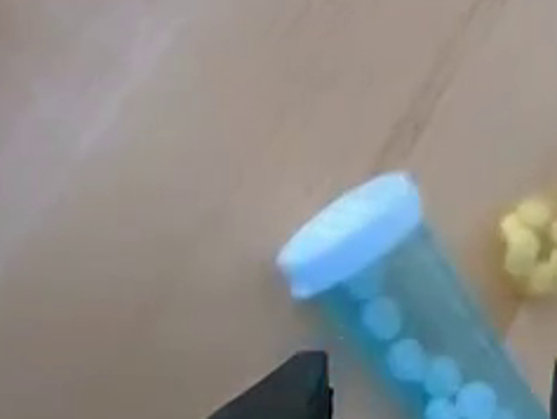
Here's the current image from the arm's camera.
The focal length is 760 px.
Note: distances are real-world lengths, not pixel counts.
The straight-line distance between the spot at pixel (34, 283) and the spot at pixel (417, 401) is 3 inches.
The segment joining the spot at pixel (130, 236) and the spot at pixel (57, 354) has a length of 1 inch.
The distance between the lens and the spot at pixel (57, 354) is 5 inches.
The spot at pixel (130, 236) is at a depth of 5 inches.
